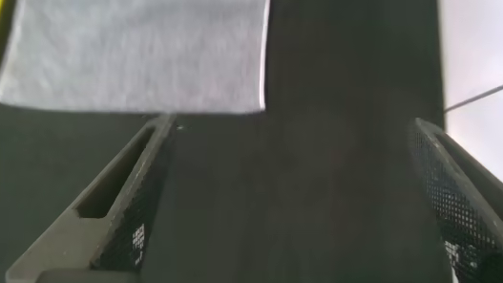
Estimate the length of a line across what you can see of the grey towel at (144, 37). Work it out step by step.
True size ≈ 32.7 cm
Edges: (11, 36), (264, 38)
Size in the image = √((264 − 11)² + (38 − 36)²) = 253 px
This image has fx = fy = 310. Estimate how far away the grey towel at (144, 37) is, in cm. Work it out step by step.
Distance from the camera = focal length × true size / size in the image = 310 × 32.7 / 253 = 40.1 cm
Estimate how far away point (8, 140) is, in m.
0.378
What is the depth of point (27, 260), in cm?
6.7
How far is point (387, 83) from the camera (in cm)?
40.1
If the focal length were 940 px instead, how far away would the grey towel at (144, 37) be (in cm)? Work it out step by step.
Distance from the camera = focal length × true size / size in the image = 940 × 32.7 / 253 = 121.5 cm
